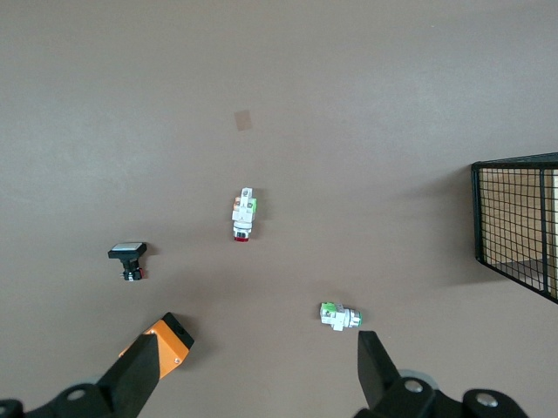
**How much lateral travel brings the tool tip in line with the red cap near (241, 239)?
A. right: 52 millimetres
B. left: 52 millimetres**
B

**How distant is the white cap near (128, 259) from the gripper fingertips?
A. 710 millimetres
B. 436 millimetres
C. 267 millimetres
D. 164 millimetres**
B

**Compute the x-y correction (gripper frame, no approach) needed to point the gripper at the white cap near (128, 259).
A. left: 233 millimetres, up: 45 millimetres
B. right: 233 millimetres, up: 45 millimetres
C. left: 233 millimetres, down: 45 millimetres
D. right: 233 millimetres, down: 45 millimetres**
C

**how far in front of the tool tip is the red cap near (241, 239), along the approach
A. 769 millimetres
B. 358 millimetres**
B

